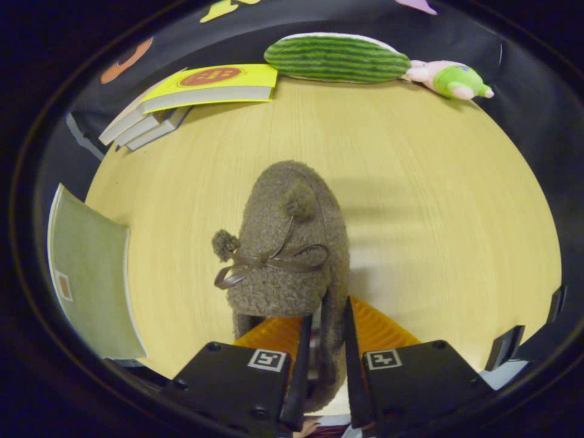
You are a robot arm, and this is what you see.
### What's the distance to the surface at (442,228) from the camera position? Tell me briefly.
The surface at (442,228) lies at roughly 17 cm from the camera.

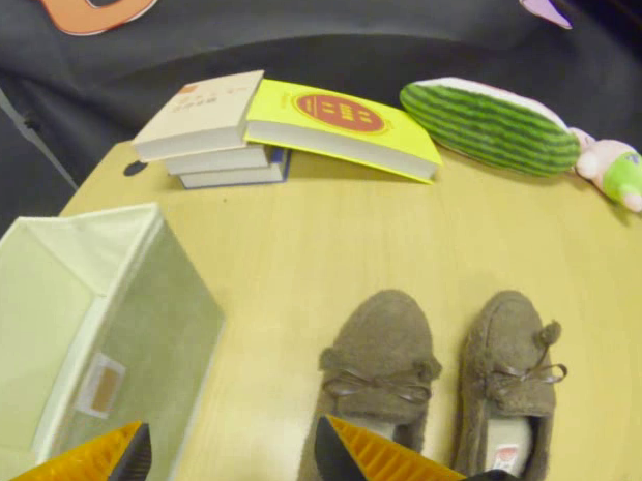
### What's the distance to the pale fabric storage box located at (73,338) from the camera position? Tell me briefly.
The pale fabric storage box located at (73,338) lies at roughly 30 cm from the camera.

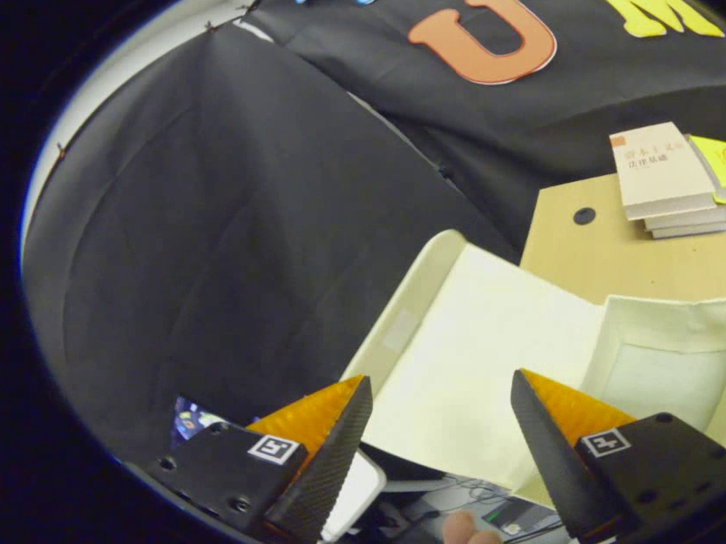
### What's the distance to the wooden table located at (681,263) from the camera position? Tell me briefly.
The wooden table located at (681,263) lies at roughly 24 cm from the camera.

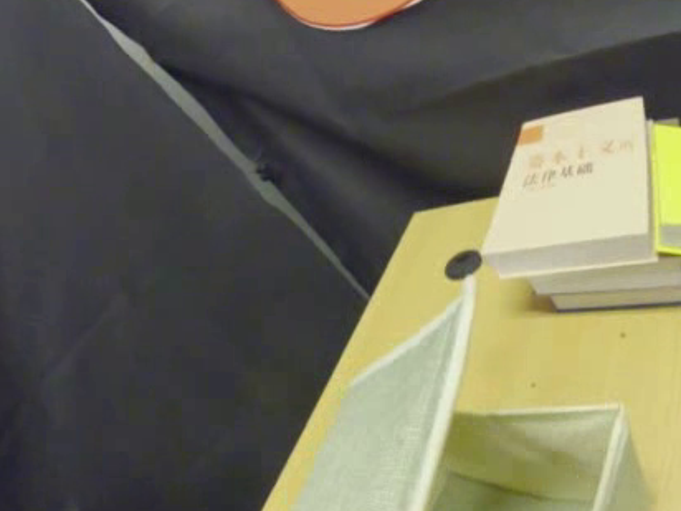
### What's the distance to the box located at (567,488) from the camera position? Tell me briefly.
The box located at (567,488) lies at roughly 35 cm from the camera.

